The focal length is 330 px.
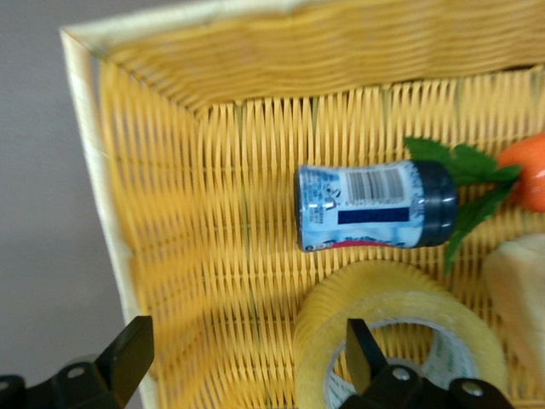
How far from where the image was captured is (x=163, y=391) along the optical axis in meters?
0.181

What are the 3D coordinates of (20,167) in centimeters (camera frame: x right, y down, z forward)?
(-16.5, -2.5, 21.3)

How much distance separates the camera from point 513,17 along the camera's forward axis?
140mm

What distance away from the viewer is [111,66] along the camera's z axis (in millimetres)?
144

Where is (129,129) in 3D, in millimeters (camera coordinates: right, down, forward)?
(-70, -37, 159)

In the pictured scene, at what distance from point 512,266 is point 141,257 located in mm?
187

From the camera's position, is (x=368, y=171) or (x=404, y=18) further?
(x=368, y=171)

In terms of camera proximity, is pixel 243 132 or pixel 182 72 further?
pixel 243 132

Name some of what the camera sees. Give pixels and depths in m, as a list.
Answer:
- tape [383,305]: 0.165 m

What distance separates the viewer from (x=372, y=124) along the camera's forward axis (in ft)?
0.633

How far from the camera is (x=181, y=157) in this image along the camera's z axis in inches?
7.65

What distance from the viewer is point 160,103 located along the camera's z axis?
0.175 m

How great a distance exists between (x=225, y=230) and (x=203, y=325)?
0.212ft

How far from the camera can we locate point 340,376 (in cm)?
22.2

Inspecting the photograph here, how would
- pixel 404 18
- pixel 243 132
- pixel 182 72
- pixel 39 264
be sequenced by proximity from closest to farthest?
pixel 404 18, pixel 182 72, pixel 243 132, pixel 39 264

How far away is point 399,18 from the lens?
0.432ft

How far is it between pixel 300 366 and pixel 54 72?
0.226 m

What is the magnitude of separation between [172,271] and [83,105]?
98 millimetres
